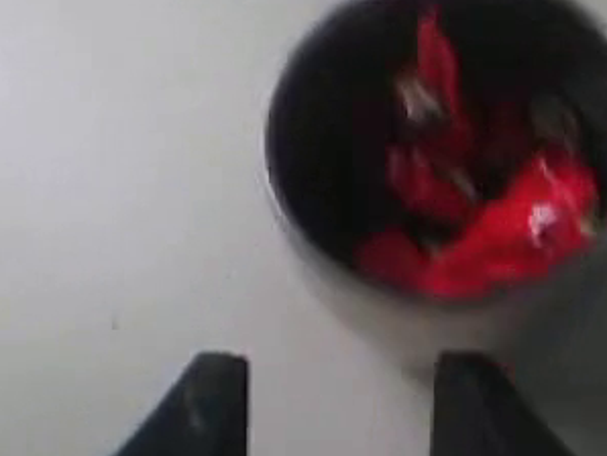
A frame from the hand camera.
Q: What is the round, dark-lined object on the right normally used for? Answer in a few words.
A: Holding things
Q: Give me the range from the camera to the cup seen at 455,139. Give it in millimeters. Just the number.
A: 187
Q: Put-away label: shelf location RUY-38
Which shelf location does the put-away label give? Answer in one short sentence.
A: The label gives shelf location RUY-38.
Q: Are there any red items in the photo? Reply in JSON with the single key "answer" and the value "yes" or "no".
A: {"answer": "yes"}
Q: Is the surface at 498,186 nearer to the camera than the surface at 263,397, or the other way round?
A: surface at 498,186
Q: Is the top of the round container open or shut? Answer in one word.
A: Open
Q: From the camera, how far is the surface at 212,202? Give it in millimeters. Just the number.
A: 252
